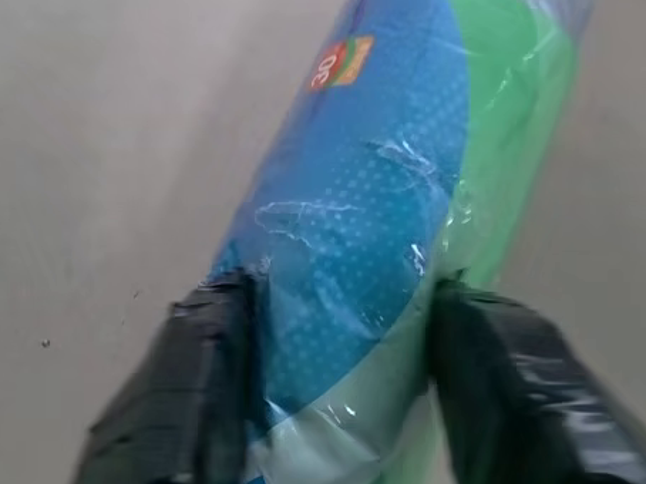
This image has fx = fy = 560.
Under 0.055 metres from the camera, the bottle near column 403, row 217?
No
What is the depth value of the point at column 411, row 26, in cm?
10
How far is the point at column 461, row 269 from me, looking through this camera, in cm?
10
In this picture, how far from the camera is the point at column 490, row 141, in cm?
10
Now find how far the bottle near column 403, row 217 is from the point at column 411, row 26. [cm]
4
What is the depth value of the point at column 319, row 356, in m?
0.08
